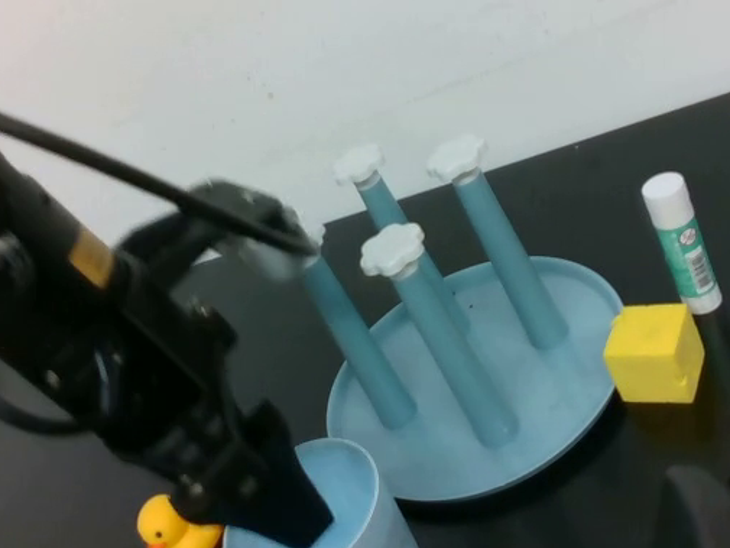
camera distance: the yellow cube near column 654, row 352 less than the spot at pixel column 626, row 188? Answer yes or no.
Yes

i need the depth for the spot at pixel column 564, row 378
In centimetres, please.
Approximately 42.6 cm

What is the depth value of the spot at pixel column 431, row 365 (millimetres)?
Approximately 480 mm

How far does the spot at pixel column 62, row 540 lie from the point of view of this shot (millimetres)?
Approximately 539 mm

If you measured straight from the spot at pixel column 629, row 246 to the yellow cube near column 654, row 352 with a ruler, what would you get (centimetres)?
Approximately 11.8 cm

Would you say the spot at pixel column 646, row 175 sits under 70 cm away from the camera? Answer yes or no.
Yes

